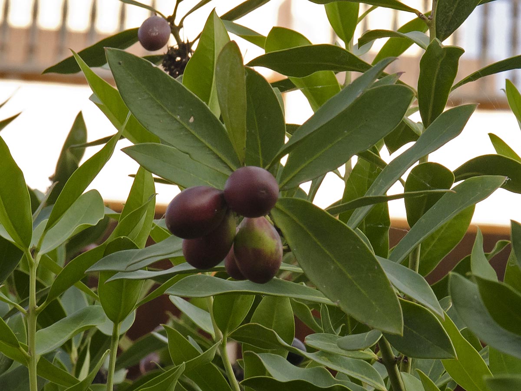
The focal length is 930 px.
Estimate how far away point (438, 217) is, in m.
0.411
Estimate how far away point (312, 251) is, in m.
0.366
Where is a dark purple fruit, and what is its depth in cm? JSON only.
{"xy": [258, 250], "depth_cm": 36.7}
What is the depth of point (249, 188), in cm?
35.1
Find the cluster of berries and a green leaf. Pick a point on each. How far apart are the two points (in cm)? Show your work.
Cluster of berries: at (222, 229), depth ~ 37.0 cm
Green leaf: at (243, 286), depth ~ 42.4 cm
Gap across the image ~ 2.9 cm
Depth gap = 42.4 - 37.0 = 5.4 cm
Straight-line distance = sqrt(gap across the image**2 + depth gap**2) = sqrt(2.9**2 + 5.4**2) = 6.1 cm
